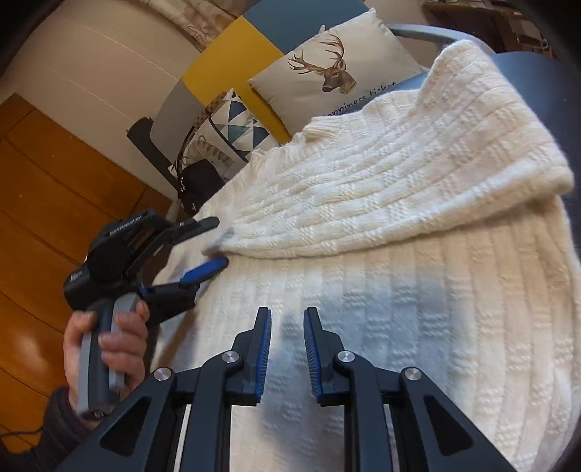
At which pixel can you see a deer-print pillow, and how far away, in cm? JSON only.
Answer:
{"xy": [334, 73], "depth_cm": 47.2}

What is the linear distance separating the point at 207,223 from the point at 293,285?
4.29 inches

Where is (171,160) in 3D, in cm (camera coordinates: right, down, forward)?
(-56.7, -46.4, 93.9)

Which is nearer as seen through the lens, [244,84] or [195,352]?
[195,352]

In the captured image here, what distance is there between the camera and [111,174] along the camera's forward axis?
3.622 ft

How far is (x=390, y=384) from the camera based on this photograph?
65 mm

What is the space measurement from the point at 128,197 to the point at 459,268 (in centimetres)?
163.5

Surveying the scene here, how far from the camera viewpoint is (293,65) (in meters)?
0.495

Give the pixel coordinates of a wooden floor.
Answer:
[44, 200]

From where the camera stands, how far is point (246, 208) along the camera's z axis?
0.918ft

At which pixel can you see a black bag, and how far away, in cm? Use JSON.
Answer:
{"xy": [200, 185], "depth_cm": 72.7}

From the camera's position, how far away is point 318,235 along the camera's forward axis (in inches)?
6.60

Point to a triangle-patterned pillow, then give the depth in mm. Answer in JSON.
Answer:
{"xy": [232, 120], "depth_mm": 646}

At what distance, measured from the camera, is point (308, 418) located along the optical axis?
10.7 centimetres

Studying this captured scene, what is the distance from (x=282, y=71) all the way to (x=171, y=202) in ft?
4.242

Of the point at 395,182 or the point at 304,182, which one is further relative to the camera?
the point at 304,182

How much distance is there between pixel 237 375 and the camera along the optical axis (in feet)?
0.240

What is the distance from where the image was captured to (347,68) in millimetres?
453

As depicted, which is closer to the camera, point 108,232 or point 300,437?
point 300,437

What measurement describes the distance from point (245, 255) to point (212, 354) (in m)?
0.106

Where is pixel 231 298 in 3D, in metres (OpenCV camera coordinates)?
(-0.054, 0.045, 0.214)

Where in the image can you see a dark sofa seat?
[537,80]
